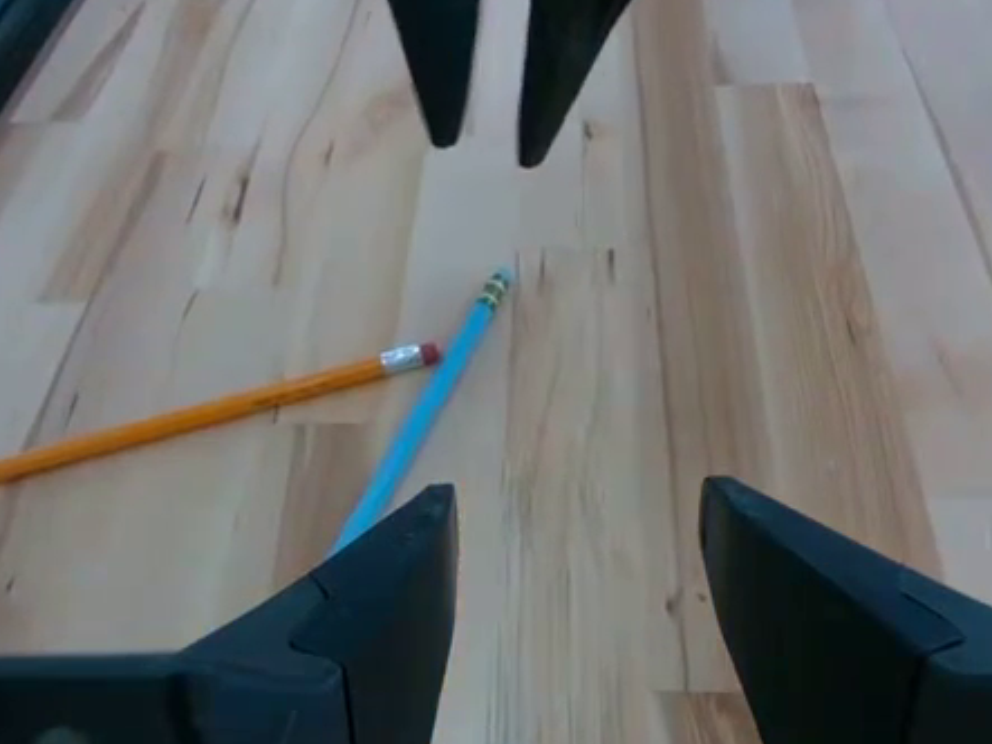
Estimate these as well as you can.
Question: In this gripper-camera shot, is the orange pencil near <399, 359> positioned within 10 in of the fingertips, measured point to point? (yes/no)
Answer: yes

Question: Is the gripper located left or right of the light blue pencil near <460, 352> in the camera view?
Answer: right

Question: Would a 3 in advance of the gripper push its fingertips past the spot where they're even with the light blue pencil near <460, 352>? (yes/no)
Answer: no

